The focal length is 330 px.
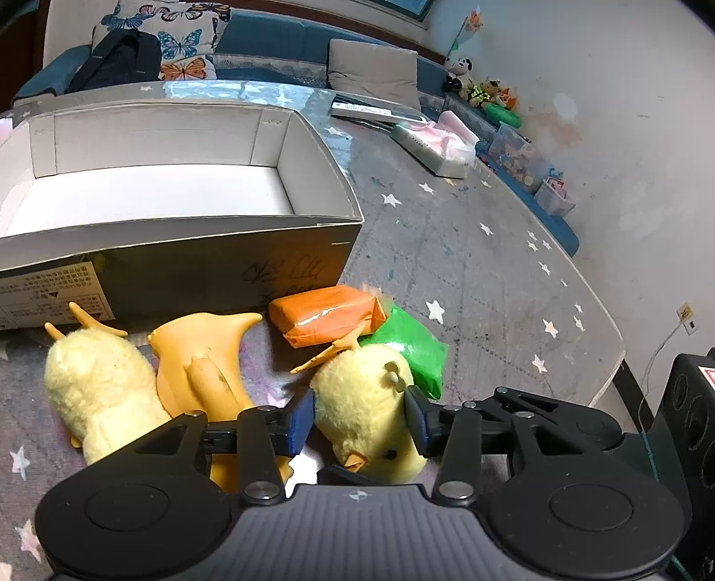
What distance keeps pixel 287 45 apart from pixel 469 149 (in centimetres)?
166.9

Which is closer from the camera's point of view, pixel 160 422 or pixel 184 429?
pixel 184 429

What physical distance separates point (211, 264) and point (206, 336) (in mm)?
41

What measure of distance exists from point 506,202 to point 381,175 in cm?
27.2

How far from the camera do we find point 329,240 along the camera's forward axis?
0.599 feet

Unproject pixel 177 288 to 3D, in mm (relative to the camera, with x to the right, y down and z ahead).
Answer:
(-98, -14, 160)

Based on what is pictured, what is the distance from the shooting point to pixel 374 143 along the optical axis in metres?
0.451

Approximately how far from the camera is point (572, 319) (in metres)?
0.380

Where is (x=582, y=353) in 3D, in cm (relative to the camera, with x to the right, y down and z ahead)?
(28.1, 4.8, 34.6)

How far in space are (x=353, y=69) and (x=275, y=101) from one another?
61.89 inches

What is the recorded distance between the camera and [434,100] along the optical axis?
200.8 cm

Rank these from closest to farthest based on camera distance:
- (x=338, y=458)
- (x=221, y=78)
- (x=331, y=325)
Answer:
(x=338, y=458)
(x=331, y=325)
(x=221, y=78)

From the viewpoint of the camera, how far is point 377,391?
0.143 m

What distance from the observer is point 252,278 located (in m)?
0.181

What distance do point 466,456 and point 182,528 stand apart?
0.066 m

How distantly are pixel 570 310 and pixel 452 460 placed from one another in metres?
0.419

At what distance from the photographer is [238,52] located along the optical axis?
1.273 meters

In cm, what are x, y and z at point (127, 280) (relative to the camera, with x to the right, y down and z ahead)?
(-11.6, -1.7, 13.6)

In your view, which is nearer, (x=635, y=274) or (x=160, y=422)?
(x=160, y=422)

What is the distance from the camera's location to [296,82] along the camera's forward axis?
145.7cm

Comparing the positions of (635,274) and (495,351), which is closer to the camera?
(495,351)

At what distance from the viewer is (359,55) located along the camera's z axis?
4.940 feet

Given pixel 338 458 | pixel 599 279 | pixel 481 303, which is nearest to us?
pixel 338 458
